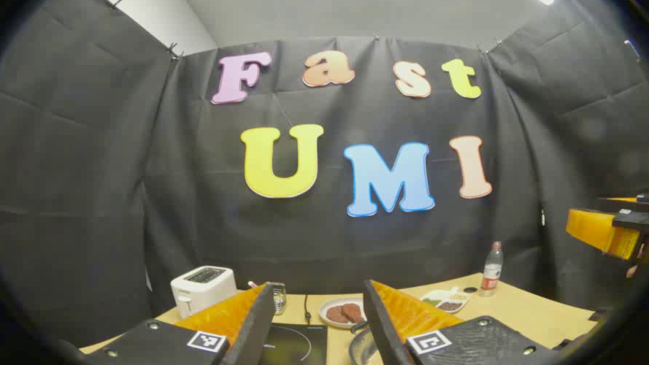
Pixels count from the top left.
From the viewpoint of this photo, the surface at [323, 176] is 94.8 cm away.
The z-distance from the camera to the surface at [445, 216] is 91.3 cm.
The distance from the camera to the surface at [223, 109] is 100.3 cm.
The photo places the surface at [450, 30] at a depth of 185.8 cm.
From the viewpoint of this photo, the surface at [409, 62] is 102.8 cm away.
